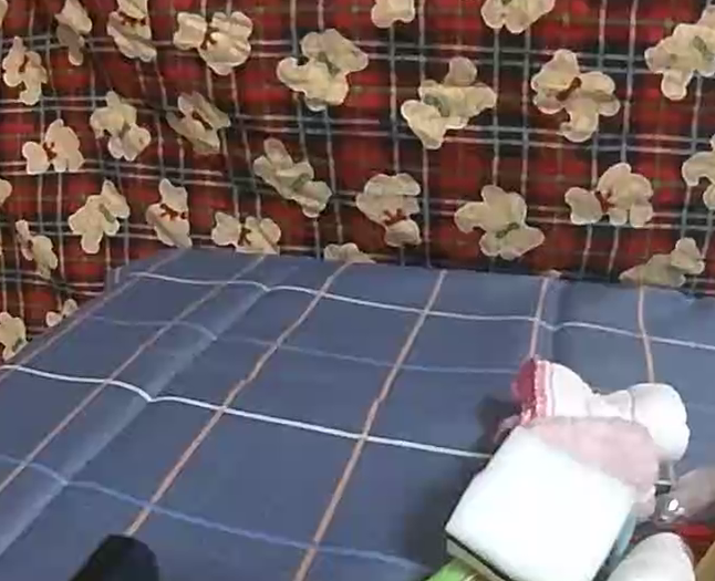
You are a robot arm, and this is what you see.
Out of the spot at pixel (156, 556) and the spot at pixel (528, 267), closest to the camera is the spot at pixel (156, 556).
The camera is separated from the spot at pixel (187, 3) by 21.7 in.
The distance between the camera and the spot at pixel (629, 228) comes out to 21.6 in.
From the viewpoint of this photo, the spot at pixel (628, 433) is 10.6 in away.
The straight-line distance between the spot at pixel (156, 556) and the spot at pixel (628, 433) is 8.7 in.
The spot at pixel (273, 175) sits 24.3 in from the camera.
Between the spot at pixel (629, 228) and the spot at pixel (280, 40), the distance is 13.4 in.
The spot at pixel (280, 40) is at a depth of 21.6 in.
